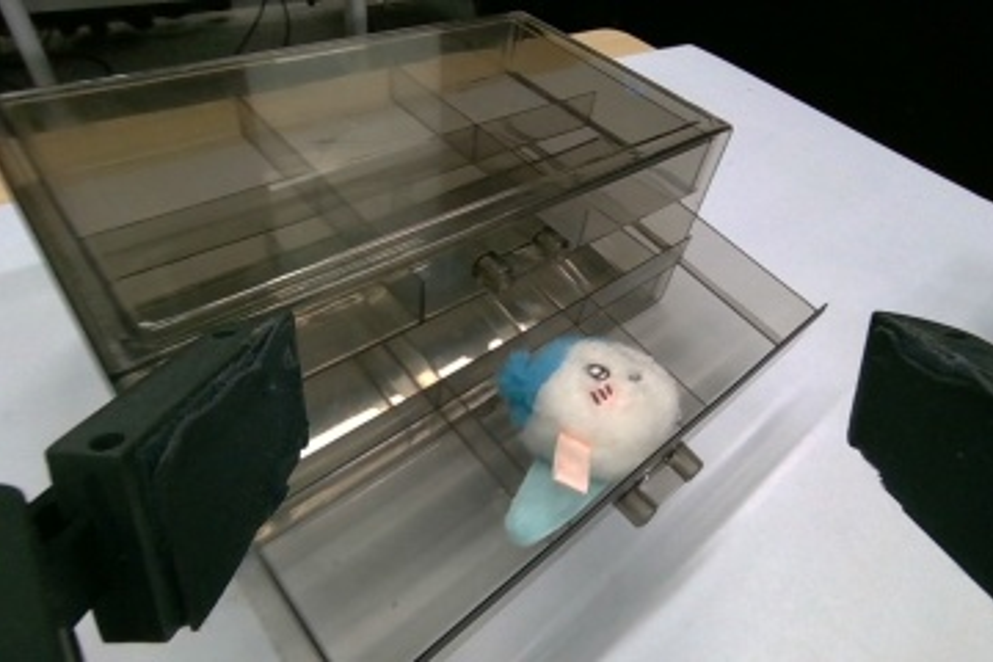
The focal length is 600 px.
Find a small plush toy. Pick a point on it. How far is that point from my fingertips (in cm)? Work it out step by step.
Where the fingertips would meet: at (591, 342), depth ≈ 11.2 cm
Small plush toy: at (588, 393), depth ≈ 18.3 cm
Ahead = object depth − fingertip depth = 18.3 − 11.2 = 7.1 cm
Right of the fingertips ≈ 0.6 cm
Down from the fingertips ≈ 1.7 cm
Straight-line distance = √(ahead² + right² + down²) = √(7.1² + 0.6² + 1.7²) = 7.3 cm
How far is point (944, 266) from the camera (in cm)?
39.4
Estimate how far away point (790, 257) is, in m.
0.372
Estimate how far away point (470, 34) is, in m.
0.284
